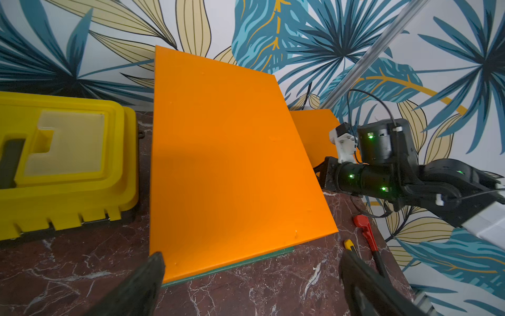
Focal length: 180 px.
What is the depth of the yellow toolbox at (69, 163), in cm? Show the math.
Actual span ≈ 17.3 cm
Edge pixels: (69, 97), (69, 228)
Span in the image = 228 - 97 = 131 px
Distance = focal length × actual span / span in the image = 180 × 17.3 / 131 = 23.8 cm
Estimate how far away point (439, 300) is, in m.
0.56
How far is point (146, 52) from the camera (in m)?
0.43
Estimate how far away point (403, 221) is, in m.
0.63
